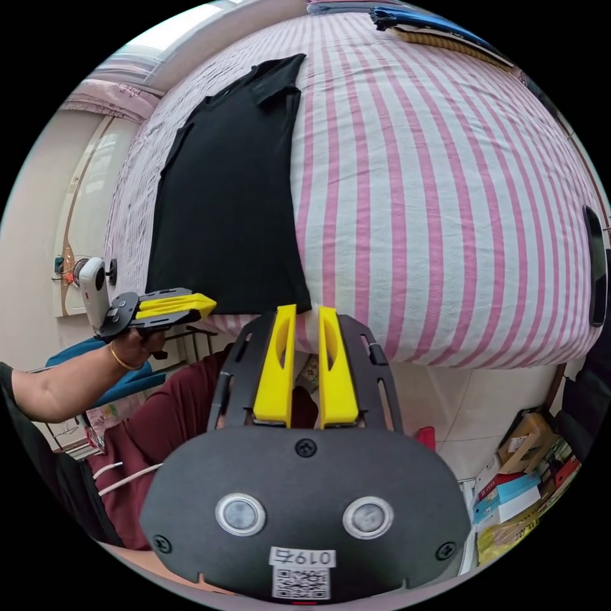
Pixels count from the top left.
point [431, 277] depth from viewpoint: 142 mm
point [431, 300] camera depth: 146 mm
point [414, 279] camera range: 149 mm
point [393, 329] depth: 170 mm
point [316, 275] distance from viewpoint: 190 mm
